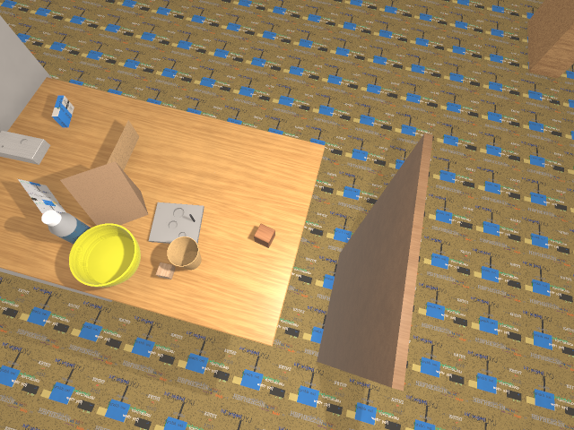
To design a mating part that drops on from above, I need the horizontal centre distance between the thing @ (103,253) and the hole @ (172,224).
6 inches
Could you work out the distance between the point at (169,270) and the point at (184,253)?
2 inches
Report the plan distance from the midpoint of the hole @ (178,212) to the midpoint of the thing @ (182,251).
5 inches
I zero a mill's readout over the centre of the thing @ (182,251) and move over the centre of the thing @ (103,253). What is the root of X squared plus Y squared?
7 inches
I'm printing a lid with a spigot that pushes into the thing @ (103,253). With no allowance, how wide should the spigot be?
5 inches
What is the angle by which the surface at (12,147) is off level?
0 deg
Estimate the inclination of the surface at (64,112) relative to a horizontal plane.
89 deg
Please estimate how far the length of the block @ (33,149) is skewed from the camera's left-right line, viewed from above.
12 deg
